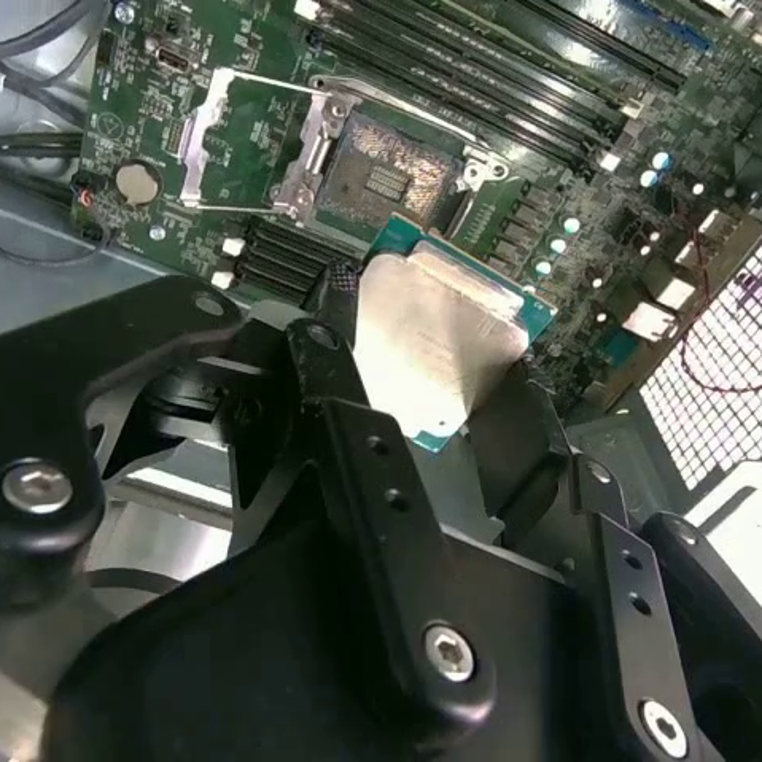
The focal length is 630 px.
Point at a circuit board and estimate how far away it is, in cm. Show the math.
Pixel: (559, 134)
Edges: (77, 202), (738, 202)
Span in the image = 738 − 77 = 661 px
True span ≈ 32.8 cm
Distance = focal length × true span ÷ span in the image = 630 × 32.8 ÷ 661 = 31.3 cm
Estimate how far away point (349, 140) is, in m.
0.30
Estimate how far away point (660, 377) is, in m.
0.32
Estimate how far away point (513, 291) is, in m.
0.15
